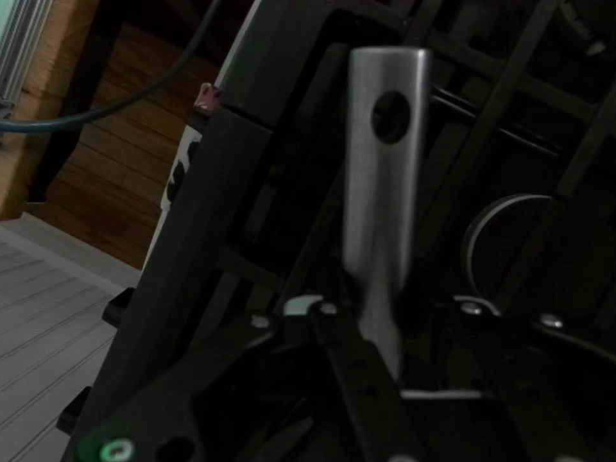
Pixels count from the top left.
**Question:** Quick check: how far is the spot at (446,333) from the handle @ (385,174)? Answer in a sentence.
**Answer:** Taking depth into account, the spot at (446,333) and the handle @ (385,174) are 5.0 centimetres apart.

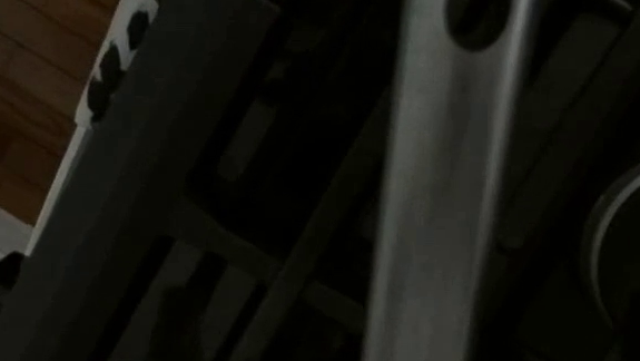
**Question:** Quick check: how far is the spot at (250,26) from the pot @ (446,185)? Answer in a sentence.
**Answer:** Taking depth into account, the spot at (250,26) and the pot @ (446,185) are 11.6 centimetres apart.

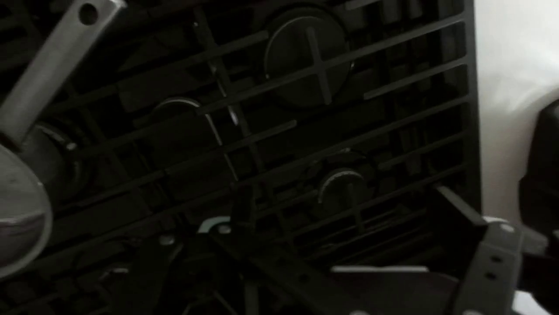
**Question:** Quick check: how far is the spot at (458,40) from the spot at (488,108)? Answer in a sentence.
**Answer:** Taking depth into account, the spot at (458,40) and the spot at (488,108) are 13.1 centimetres apart.

